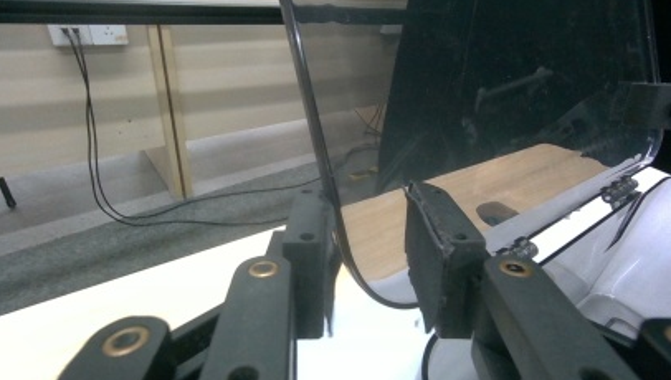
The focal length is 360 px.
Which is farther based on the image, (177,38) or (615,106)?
(177,38)

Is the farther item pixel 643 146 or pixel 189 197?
pixel 189 197

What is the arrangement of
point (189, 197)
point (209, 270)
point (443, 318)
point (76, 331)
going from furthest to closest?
point (189, 197) → point (209, 270) → point (76, 331) → point (443, 318)

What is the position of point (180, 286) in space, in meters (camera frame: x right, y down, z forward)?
(-0.107, 0.067, 0.247)

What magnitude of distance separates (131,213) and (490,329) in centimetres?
144.9

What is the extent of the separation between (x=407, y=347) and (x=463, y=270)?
0.14 m

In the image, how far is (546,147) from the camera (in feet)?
0.68

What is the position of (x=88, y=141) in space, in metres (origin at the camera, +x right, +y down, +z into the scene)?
(-0.741, -0.146, 1.066)

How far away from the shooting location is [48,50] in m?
0.90

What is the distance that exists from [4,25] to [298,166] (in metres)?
1.10

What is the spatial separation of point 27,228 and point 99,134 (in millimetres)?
442

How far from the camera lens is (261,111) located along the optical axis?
140.3 cm

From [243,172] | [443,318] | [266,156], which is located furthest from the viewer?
[266,156]

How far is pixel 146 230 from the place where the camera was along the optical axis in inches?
48.67

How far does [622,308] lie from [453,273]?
0.24m

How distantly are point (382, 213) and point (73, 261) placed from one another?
127.2 cm

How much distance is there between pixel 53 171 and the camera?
1.44 meters

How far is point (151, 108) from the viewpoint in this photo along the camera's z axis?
3.732ft

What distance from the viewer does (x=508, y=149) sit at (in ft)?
0.65

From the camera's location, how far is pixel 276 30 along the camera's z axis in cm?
125.9

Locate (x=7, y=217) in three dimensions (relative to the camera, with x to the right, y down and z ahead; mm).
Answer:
(-1117, 93, 1209)

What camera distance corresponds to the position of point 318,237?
8.1 cm

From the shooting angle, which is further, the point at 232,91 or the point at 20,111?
the point at 232,91
